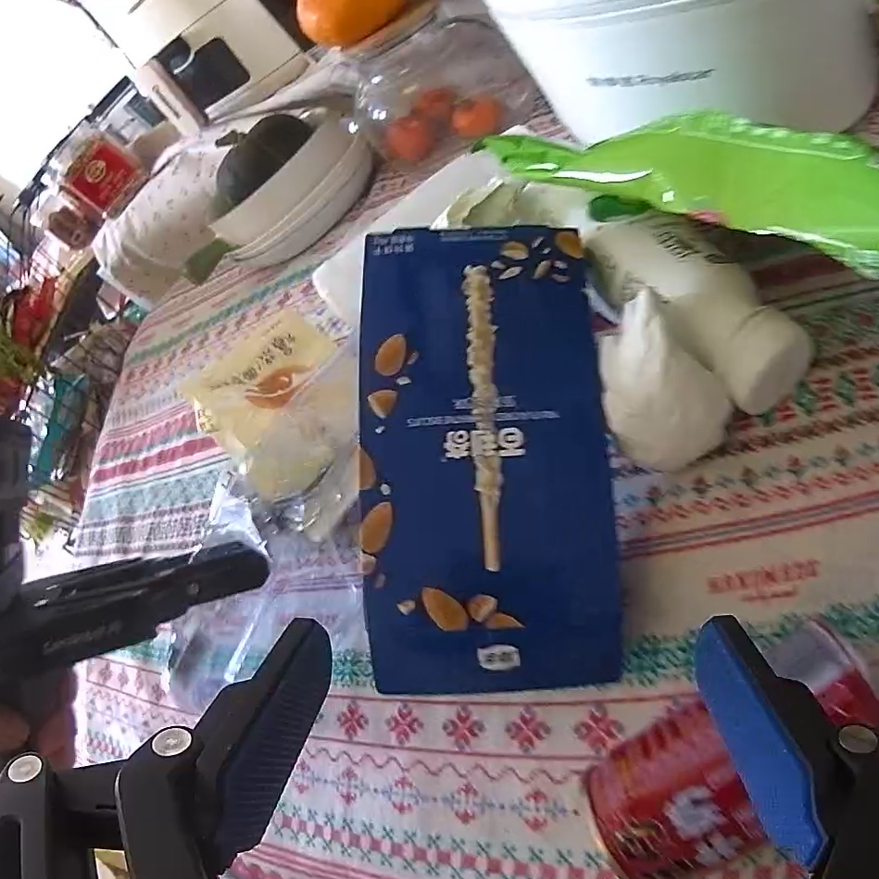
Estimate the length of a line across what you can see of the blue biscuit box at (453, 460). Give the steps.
Real size ≈ 8.7 cm
Endpoints: (362, 467), (605, 450)
Size in the image = √((605 − 362)² + (467 − 450)²) = 244 px
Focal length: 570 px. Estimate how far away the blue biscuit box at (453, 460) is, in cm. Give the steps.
Depth = focal length × real size / size in the image = 570 × 8.7 / 244 = 20.3 cm
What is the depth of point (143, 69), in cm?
39.4
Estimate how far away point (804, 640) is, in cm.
13.6
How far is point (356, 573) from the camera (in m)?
0.27
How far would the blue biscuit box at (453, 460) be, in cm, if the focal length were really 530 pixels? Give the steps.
Depth = focal length × real size / size in the image = 530 × 8.7 / 244 = 18.9 cm
